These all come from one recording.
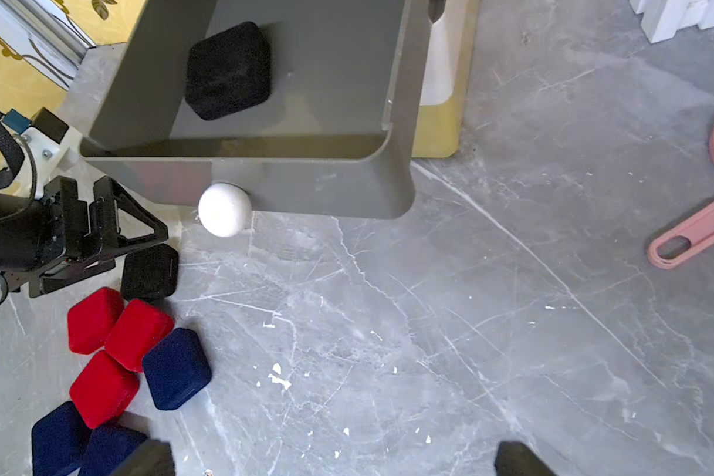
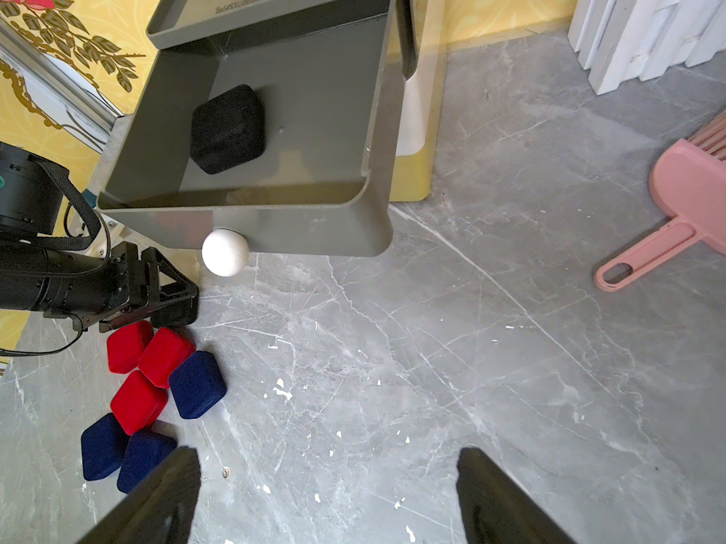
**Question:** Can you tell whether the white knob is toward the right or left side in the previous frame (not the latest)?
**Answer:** left

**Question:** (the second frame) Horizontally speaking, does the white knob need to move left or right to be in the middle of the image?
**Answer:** right

